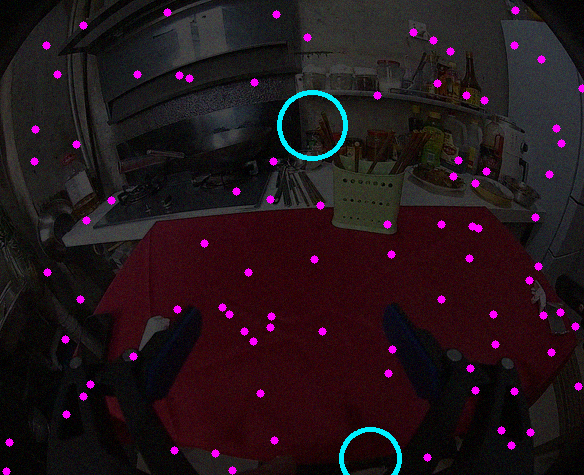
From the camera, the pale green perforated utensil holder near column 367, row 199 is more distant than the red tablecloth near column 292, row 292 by 6.7 cm.
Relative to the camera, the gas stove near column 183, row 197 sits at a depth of 67.0 cm.
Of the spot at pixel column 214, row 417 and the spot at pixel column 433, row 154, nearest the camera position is the spot at pixel column 214, row 417.
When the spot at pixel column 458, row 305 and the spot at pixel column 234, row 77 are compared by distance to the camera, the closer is the spot at pixel column 458, row 305.
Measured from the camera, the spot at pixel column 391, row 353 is 24.3 cm away.
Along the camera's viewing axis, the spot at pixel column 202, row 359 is 25.8 cm out.
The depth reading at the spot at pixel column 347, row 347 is 26.0 cm.
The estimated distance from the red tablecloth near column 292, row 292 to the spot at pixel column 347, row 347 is 12.2 cm.
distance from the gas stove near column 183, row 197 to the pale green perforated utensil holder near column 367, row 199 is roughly 57.1 cm
